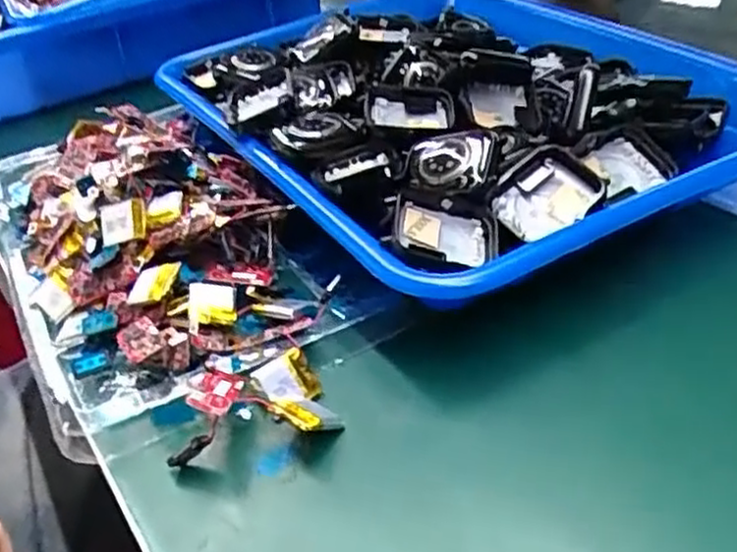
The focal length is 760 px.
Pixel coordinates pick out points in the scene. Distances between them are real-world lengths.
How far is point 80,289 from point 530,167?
0.206 meters

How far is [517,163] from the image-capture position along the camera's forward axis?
1.059 feet

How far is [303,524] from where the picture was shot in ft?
1.159

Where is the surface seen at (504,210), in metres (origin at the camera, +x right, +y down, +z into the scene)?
(0.058, -0.028, 0.324)

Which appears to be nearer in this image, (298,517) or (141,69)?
(298,517)

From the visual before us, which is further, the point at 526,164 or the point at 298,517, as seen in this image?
the point at 298,517

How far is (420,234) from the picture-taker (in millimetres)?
308

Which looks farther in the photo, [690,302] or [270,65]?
[270,65]

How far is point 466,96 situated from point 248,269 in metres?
0.147

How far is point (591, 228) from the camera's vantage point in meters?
0.282

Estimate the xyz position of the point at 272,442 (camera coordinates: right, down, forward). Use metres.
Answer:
(-0.034, 0.060, 0.271)

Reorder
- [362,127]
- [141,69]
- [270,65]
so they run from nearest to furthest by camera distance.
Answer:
1. [362,127]
2. [270,65]
3. [141,69]

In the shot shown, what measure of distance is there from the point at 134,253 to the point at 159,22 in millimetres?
319

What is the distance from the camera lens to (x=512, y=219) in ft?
1.053

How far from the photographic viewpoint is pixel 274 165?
1.213 ft

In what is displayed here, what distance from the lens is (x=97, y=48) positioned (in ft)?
1.889

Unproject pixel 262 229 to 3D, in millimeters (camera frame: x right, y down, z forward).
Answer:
(-52, -23, 371)

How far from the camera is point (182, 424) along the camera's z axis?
282 mm

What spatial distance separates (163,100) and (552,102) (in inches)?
11.61

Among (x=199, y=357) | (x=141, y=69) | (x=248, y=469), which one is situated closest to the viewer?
(x=248, y=469)

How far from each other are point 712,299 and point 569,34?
289mm

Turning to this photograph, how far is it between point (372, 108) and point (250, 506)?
20.2 centimetres

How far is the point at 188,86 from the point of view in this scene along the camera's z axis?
1.610 feet
